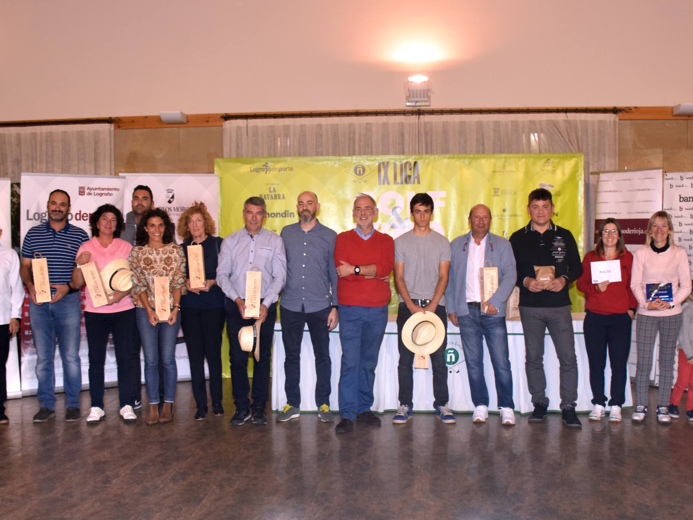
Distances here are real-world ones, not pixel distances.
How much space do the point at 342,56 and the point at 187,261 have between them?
3818 mm

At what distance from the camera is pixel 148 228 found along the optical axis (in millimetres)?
4201

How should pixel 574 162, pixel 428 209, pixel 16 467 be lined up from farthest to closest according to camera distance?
pixel 574 162 > pixel 428 209 > pixel 16 467

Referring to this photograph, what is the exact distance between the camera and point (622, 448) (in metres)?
3.75

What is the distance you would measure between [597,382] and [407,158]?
2930mm

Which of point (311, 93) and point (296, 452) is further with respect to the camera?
point (311, 93)

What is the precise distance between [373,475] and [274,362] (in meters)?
1.50

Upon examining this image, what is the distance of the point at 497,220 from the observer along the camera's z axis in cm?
622

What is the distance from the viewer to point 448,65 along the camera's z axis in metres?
6.93

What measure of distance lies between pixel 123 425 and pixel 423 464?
2235 mm

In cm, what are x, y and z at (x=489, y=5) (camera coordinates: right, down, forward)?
(164, -292, 689)

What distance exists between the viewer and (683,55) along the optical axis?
6.86 m

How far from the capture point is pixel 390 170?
6.20 metres

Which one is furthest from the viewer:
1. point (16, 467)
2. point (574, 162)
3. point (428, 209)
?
point (574, 162)

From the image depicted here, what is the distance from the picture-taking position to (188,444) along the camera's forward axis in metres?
3.86

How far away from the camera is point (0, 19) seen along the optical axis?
23.4ft

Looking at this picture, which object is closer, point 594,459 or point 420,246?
point 594,459

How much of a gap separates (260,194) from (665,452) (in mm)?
4185

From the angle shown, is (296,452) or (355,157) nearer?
(296,452)

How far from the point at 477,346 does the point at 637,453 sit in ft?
3.86

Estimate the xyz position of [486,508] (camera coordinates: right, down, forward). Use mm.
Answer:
(669, 1191, 2878)

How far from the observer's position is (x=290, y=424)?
4280mm

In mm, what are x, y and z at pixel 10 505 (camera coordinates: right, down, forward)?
(-1666, 1216, 2939)
